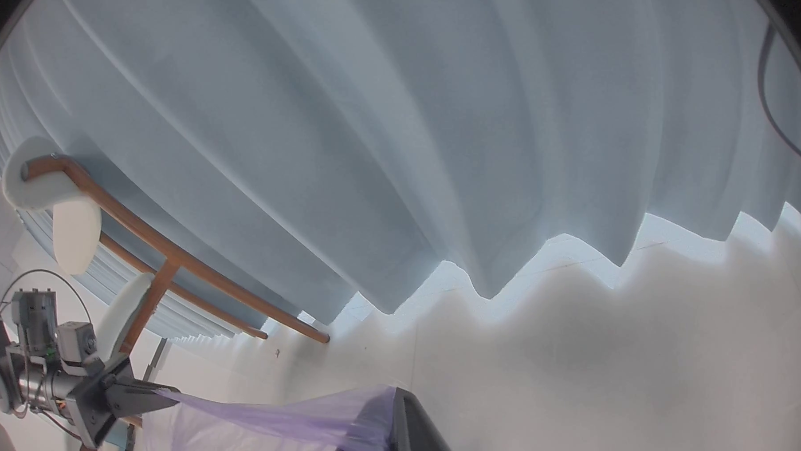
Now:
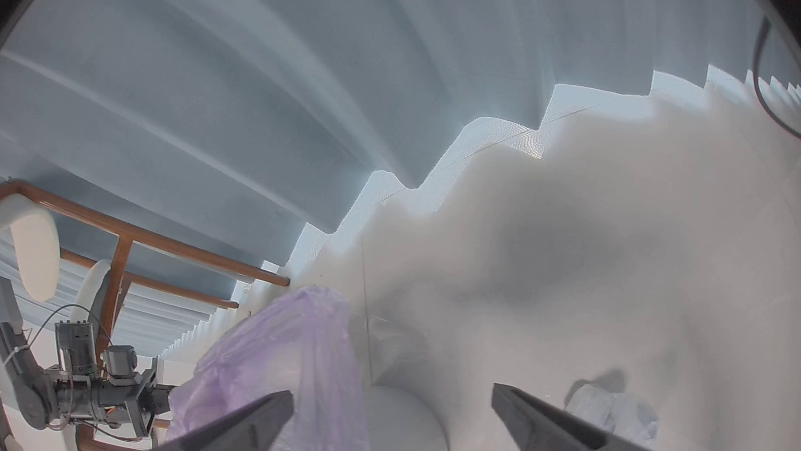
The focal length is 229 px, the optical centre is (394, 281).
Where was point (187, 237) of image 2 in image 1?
[237, 277]
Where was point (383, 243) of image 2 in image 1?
[440, 340]
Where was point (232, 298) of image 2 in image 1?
[262, 328]
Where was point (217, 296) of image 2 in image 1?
[247, 322]
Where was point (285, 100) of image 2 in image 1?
[376, 176]
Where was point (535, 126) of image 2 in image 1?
[619, 262]
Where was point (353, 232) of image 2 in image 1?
[409, 316]
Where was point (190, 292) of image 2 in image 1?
[222, 314]
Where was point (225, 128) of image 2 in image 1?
[307, 193]
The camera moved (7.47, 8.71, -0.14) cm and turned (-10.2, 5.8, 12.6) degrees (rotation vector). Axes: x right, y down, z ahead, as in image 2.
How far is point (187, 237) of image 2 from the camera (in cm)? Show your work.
Same point in image 1: (237, 277)
Lens distortion: too large to triangulate
Depth: about 36.2 cm
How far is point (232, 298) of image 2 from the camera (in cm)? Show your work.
Same point in image 1: (262, 328)
Lens distortion: too large to triangulate
Depth: about 74.1 cm
